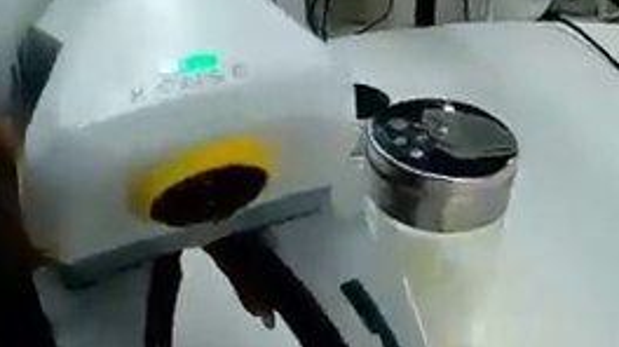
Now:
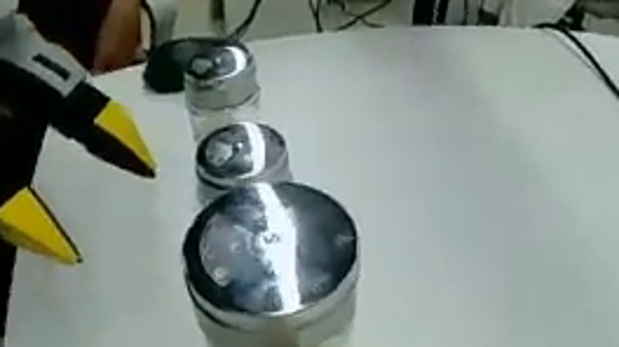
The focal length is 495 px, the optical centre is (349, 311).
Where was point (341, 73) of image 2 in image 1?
[378, 69]
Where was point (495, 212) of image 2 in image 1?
[547, 170]
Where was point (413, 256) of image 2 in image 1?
hidden
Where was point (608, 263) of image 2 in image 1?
out of view
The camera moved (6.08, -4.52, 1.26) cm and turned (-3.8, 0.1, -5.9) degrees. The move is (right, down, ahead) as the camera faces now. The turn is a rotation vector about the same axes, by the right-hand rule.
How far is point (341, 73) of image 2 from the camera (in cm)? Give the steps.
Same point in image 1: (378, 69)
Lens distortion: too large to triangulate
Estimated depth ~ 41.8 cm
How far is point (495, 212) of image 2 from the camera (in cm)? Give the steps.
Same point in image 1: (547, 170)
Lens distortion: too large to triangulate
Estimated depth ~ 32.7 cm
